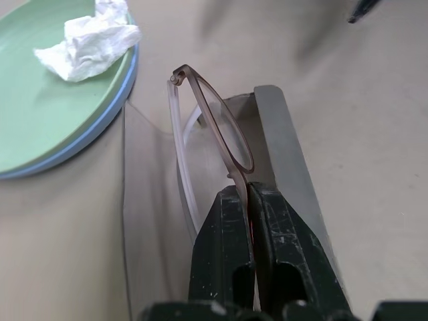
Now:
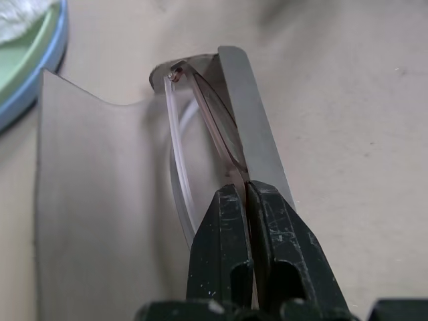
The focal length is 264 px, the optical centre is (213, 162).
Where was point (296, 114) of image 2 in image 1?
[336, 144]
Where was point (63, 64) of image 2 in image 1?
[131, 96]
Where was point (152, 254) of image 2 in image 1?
hidden
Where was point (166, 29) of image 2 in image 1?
[220, 65]
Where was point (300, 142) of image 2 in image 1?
[339, 172]
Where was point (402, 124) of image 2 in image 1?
out of view
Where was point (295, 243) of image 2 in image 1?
on the gripper
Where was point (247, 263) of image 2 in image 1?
on the gripper
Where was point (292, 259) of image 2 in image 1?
on the gripper
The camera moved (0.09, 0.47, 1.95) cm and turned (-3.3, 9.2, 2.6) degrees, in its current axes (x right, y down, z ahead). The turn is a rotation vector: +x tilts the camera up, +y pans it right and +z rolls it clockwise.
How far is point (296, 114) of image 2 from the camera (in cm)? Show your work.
Same point in image 1: (336, 144)
Lens distortion: small
Corrected for the turn = (336, 144) rotated by (3.3, -9.2, -2.6) degrees = (287, 126)
Shift in y = 126 - 114 = 12 px
Pixels from centre = 126 - 162 = -36 px
Depth = (focal length * move down - pixels from centre * move ahead) / shift = (264 * 0.47 - (-36) * 1.95) / 12 = (124.08 - (-70.2)) / 12 = 194.28 / 12 = 16.2 cm
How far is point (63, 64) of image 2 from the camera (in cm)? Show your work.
Same point in image 1: (131, 96)
Lens distortion: small
Corrected for the turn = (131, 96) rotated by (3.3, -9.2, -2.6) degrees = (76, 80)
Shift in y = 80 - 64 = 16 px
Pixels from centre = 80 - 162 = -82 px
Depth = (focal length * move down - pixels from centre * move ahead) / shift = (264 * 0.47 - (-82) * 1.95) / 16 = (124.08 - (-159.9)) / 16 = 283.98 / 16 = 17.7 cm
